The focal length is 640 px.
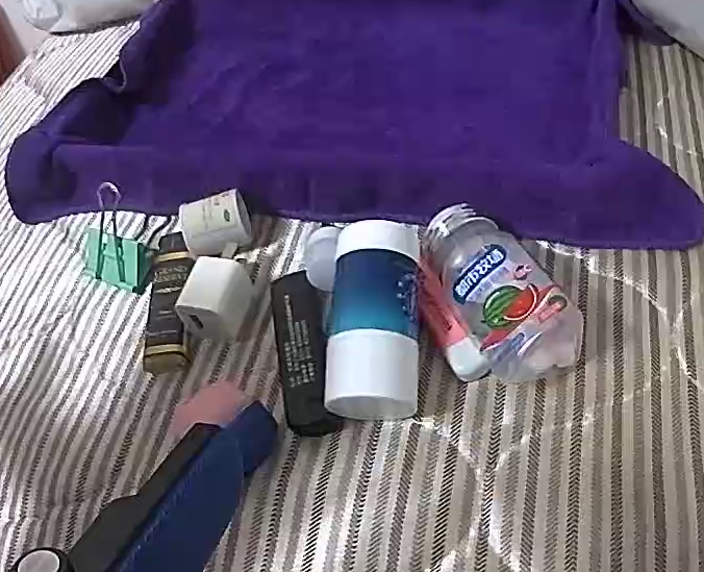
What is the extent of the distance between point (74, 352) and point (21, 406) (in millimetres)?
42

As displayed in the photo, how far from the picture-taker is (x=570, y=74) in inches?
14.10

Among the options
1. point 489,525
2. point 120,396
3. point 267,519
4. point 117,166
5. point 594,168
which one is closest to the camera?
point 489,525

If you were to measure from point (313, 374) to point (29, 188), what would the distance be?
23.3 cm

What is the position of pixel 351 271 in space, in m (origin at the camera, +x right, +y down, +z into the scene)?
(0.000, -0.006, 0.254)

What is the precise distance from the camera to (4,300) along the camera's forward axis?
13.69 inches

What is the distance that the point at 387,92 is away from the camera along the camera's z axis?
378 millimetres

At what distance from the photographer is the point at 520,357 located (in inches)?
9.07

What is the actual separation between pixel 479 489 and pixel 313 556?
0.068m

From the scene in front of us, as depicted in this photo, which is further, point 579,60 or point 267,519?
point 579,60

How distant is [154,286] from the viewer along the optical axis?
31.4 centimetres

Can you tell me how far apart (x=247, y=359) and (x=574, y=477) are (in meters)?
0.150

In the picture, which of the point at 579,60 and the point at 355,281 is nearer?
the point at 355,281

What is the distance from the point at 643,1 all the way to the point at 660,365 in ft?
0.805

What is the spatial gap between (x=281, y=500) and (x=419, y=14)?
33.4 centimetres

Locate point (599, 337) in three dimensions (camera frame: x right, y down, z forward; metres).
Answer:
(0.104, 0.023, 0.256)

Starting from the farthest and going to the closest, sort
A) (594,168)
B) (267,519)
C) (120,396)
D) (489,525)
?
(120,396) > (594,168) > (267,519) > (489,525)

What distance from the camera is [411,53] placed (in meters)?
0.398

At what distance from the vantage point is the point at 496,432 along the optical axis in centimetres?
24.2

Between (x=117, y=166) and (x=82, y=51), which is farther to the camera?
(x=82, y=51)

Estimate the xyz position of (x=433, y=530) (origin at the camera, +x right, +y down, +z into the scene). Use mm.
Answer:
(26, 90, 223)

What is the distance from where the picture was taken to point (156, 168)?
33.3 centimetres

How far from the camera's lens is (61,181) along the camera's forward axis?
36.8cm
